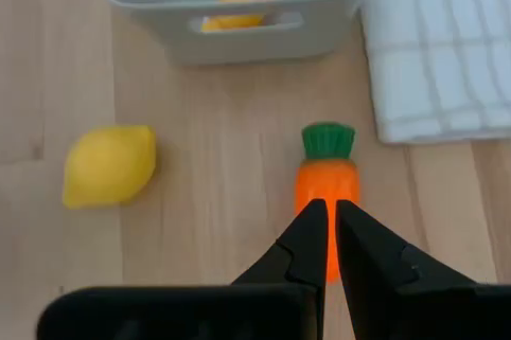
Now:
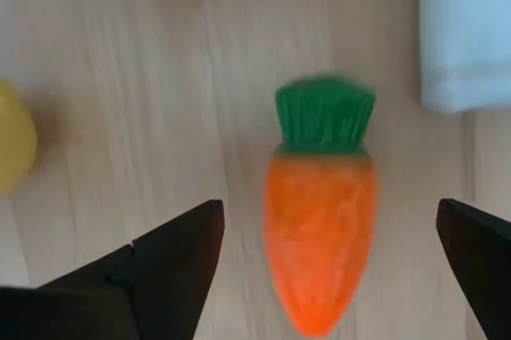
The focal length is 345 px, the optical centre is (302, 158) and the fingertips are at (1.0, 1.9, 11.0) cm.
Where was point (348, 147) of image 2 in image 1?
[342, 155]
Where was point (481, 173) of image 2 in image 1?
[419, 183]
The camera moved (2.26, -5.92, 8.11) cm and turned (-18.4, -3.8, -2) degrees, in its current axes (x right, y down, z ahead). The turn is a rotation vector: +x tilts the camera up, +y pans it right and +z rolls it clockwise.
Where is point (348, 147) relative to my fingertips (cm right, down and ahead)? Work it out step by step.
Match in image 1: (342, 155)
Lens distortion: small
Corrected for the turn = (342, 155) rotated by (18.4, 3.8, 2) degrees = (371, 41)
Parallax in y = 41 - 147 = -106 px
Pixels from centre = 41 - 158 = -117 px
Depth = (focal length * move down - pixels from centre * move ahead) / parallax = (345 * (-5.92) - (-117) * 8.11) / (-106) = (-2042.4 - (-948.87)) / (-106) = -1093.53 / (-106) = 10.3 cm
Right of the camera = (x - centre x) * depth / focal length = (348 - 302) * 10.3 / 345 = 1.4 cm
Down from the camera = (y - centre y) * depth / focal length = (147 - 158) * 10.3 / 345 = -0.3 cm
Offset = (right, down, depth) - fingertips = (1.4, -0.3, 10.3) - (1.0, 1.9, 11.0) = (0.4, -2.2, -0.7) cm
Would closing now pinch that exact spot? no
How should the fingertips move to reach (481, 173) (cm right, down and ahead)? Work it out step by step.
Match in image 1: (419, 183)
Lens distortion: small
Corrected for the turn = (419, 183) rotated by (18.4, 3.8, 2) degrees = (450, 74)
Parallax in y = 74 - 173 = -99 px
Pixels from centre = 74 - 158 = -84 px
Depth = (focal length * move down - pixels from centre * move ahead) / parallax = (345 * (-5.92) - (-84) * 8.11) / (-99) = (-2042.4 - (-681.24)) / (-99) = -1361.16 / (-99) = 13.7 cm
Right of the camera = (x - centre x) * depth / focal length = (481 - 302) * 13.7 / 345 = 7.1 cm
Down from the camera = (y - centre y) * depth / focal length = (173 - 158) * 13.7 / 345 = 0.6 cm
Offset = (right, down, depth) - fingertips = (7.1, 0.6, 13.7) - (1.0, 1.9, 11.0) = (6.1, -1.3, 2.7) cm
Would closing now pinch that exact spot? no
